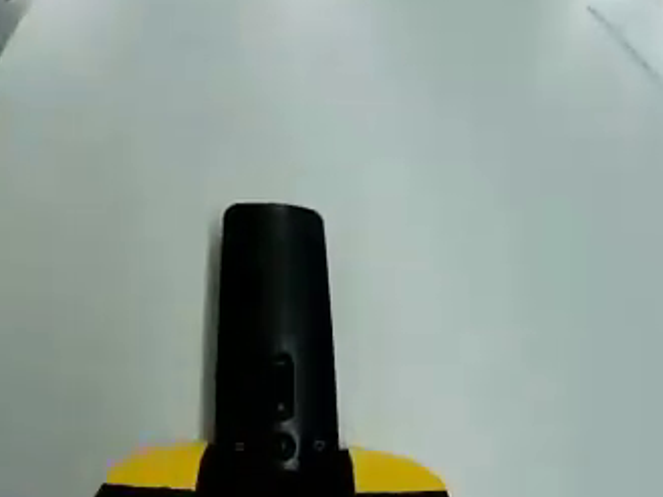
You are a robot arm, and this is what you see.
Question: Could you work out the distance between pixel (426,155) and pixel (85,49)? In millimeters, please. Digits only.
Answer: 213

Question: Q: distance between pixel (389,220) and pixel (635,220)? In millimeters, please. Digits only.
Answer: 160

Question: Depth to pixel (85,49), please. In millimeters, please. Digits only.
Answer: 212

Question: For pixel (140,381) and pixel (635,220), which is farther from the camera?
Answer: pixel (635,220)

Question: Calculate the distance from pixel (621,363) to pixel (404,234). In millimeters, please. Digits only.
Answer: 122

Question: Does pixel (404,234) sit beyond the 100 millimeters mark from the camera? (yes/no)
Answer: Yes

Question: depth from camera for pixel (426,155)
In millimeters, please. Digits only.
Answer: 198

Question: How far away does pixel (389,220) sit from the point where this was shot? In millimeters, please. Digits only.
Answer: 176

